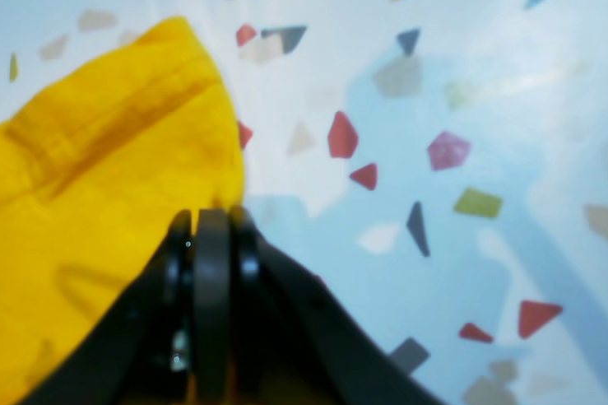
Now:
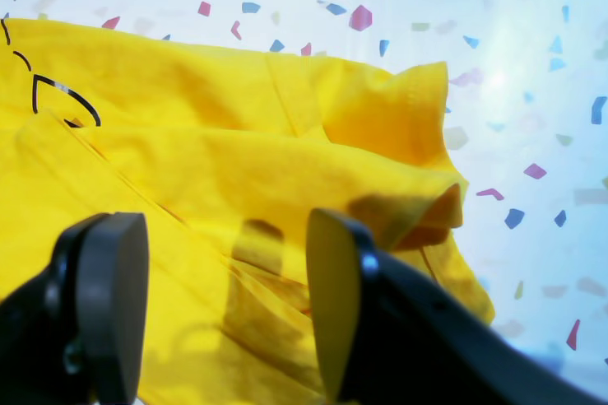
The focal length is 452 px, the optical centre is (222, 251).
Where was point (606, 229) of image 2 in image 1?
out of view
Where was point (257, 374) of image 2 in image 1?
out of view
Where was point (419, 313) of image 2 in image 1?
on the gripper
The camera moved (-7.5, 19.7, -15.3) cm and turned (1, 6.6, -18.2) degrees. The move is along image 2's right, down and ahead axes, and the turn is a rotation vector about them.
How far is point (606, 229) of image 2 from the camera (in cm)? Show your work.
Same point in image 1: out of view, so can't triangulate
Depth ~ 21.7 cm
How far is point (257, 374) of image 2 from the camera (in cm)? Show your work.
Same point in image 1: out of view, so can't triangulate
Depth ~ 21.8 cm
